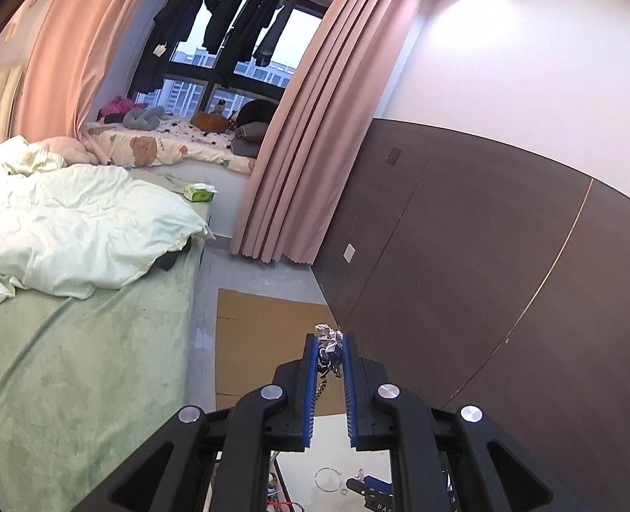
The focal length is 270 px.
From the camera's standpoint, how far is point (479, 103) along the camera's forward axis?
2.937ft

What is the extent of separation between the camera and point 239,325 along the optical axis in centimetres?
130.2

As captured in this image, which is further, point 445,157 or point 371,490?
point 445,157

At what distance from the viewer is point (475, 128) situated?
0.910 m

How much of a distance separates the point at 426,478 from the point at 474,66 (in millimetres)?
1515

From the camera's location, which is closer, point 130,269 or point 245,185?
point 130,269

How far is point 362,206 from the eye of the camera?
1.601 metres

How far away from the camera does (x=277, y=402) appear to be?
73 millimetres

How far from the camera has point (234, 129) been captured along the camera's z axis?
2133 mm

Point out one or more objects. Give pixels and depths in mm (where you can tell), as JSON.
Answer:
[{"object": "bed", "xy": [65, 343]}, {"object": "flattened cardboard", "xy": [250, 321], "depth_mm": 1361}, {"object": "silver necklace", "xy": [328, 343]}]

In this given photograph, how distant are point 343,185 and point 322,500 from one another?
5.706ft

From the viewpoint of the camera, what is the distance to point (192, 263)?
2.773 ft

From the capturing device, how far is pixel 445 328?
88.2cm

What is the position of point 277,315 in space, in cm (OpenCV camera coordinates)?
(-21.2, 33.0, 148.9)

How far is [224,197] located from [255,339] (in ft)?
3.180

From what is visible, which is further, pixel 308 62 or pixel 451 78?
pixel 308 62

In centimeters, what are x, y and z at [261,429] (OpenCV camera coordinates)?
(-1.6, 4.8, 6.3)

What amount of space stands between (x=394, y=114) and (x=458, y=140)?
2.193 ft
